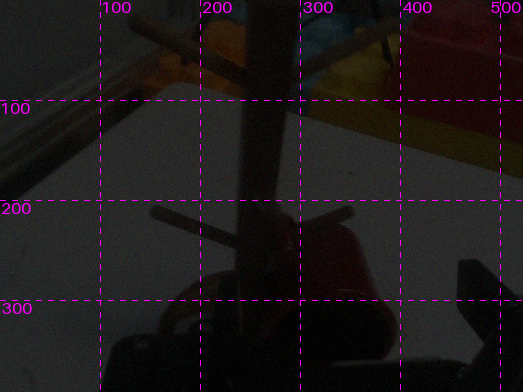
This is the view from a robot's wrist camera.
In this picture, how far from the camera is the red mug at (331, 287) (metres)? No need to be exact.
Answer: 0.33
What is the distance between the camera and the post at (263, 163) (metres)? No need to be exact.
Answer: 0.29
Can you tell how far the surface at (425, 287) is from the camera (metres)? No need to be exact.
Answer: 0.51
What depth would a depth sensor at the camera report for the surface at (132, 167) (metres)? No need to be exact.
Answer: 0.62
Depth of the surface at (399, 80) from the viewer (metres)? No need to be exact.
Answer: 0.91
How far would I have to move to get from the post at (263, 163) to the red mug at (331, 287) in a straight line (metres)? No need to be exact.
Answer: 0.10
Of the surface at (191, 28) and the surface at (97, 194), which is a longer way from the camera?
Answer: surface at (191, 28)
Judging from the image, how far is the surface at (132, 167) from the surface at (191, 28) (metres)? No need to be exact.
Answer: 0.54
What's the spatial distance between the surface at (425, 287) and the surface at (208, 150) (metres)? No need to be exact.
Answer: 0.32
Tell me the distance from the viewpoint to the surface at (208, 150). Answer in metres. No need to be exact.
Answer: 0.66
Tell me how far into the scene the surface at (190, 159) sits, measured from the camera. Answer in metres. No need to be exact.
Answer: 0.64
